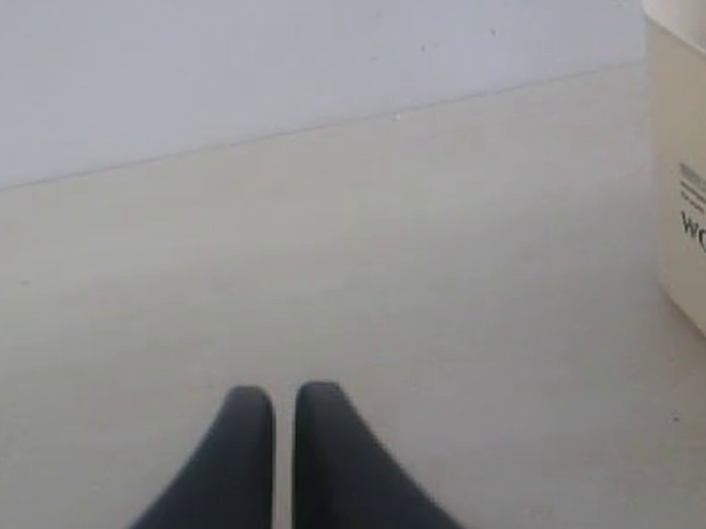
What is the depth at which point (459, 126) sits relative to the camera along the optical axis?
54.5cm

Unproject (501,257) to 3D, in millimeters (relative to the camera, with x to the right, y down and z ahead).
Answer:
(70, -3, 422)

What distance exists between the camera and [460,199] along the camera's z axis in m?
0.47

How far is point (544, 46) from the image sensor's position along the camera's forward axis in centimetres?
55.5

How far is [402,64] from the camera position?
1.794 feet

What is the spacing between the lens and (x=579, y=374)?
0.35m

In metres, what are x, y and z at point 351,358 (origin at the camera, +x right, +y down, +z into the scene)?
(-0.001, 0.040, 0.375)

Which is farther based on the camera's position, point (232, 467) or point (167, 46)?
point (167, 46)

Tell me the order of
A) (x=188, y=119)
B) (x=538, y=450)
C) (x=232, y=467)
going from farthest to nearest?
(x=188, y=119) → (x=538, y=450) → (x=232, y=467)

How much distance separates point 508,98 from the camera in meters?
0.57

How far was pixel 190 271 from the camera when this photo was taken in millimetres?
450

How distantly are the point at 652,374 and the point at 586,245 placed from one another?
0.301 feet

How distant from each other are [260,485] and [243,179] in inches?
17.78

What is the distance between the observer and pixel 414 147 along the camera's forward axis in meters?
0.53

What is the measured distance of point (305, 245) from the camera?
1.495 feet

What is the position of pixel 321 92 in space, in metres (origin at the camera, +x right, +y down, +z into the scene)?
(-0.020, -0.108, 0.549)

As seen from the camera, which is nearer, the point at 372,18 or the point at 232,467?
the point at 232,467

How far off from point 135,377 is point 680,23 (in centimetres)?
26.4

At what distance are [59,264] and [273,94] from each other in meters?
0.17

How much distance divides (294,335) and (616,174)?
0.20 m

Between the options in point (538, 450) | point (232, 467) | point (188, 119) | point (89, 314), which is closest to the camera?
point (232, 467)

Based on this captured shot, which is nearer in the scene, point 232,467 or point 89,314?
point 232,467

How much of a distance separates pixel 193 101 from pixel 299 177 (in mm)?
87
